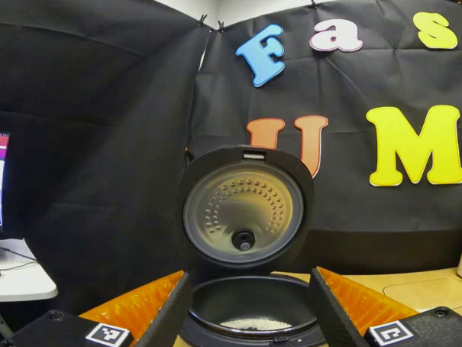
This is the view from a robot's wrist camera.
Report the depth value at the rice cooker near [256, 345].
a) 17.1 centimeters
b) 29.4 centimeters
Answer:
a) 17.1 centimeters
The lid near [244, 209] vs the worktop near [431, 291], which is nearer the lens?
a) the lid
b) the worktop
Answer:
a) the lid
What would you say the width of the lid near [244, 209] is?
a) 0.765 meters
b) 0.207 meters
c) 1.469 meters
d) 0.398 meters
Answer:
b) 0.207 meters
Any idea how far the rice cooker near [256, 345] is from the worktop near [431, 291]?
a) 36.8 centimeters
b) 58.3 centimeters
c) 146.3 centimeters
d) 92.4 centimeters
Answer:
b) 58.3 centimeters
